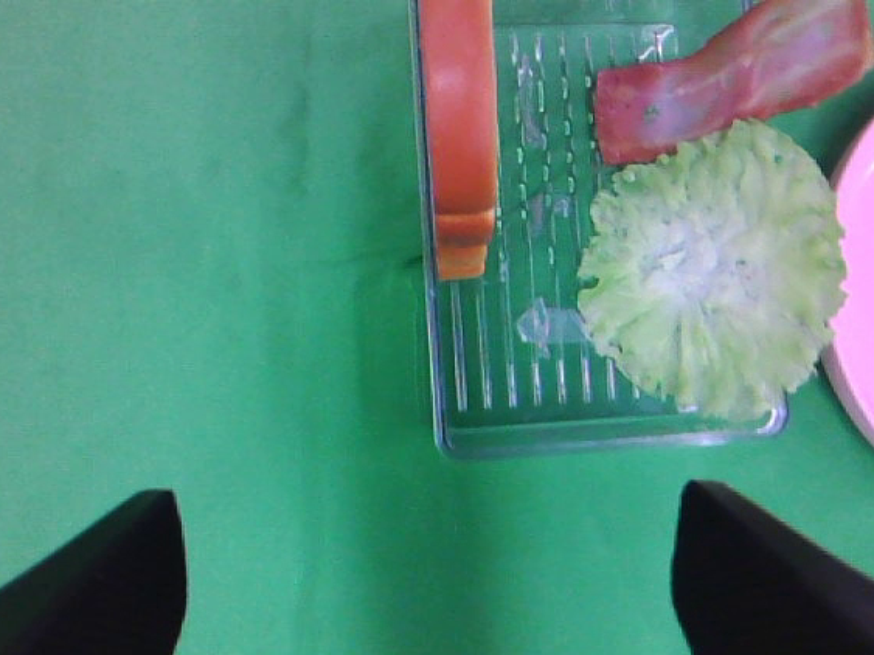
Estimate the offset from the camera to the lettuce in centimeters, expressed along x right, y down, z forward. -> (11.8, -2.8, 31.9)
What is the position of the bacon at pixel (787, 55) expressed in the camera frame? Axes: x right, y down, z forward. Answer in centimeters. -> (13.2, -10.4, 28.2)
